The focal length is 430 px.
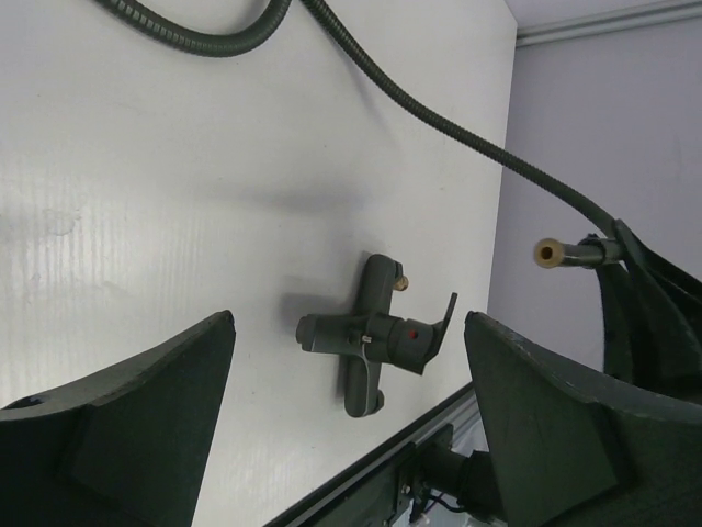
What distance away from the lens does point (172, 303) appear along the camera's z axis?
28.8cm

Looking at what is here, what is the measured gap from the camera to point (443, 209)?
63.6 centimetres

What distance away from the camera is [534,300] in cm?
87.3

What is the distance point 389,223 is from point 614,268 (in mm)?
260

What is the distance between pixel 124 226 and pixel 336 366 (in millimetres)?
264

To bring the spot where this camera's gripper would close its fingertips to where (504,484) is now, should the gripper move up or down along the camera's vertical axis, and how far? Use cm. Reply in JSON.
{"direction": "down", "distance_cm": 3.7}

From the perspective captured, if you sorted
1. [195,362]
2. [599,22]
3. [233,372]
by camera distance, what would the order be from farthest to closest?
1. [599,22]
2. [233,372]
3. [195,362]

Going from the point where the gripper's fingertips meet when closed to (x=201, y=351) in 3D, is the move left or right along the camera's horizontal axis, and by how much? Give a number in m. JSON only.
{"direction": "left", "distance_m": 0.040}

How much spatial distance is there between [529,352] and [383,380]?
17.96 inches

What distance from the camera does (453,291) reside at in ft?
2.32

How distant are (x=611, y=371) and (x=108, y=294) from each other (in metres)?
0.32

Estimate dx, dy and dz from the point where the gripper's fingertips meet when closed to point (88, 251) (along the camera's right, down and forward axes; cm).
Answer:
(-14.8, -2.8, 9.1)

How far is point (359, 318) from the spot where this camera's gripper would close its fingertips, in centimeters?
27.6

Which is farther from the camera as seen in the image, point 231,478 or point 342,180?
point 342,180

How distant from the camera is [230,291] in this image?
0.33 m

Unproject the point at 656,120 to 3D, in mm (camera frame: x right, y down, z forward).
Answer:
(533, -264, 749)

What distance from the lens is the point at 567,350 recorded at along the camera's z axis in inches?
33.28

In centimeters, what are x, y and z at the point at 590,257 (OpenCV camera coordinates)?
(15.0, -0.8, 27.0)

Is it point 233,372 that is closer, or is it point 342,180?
point 233,372

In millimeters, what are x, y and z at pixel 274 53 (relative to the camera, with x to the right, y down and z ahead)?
(-62, -169, 334)

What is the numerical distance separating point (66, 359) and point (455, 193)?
55.8 cm

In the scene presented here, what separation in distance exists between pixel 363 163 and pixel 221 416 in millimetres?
278

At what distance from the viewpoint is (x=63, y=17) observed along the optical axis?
21.7 centimetres

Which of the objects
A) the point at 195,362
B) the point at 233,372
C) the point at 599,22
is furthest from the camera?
the point at 599,22

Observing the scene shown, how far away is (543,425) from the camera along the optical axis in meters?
0.09

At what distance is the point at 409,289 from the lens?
1.884ft

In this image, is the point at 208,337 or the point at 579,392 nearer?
the point at 579,392
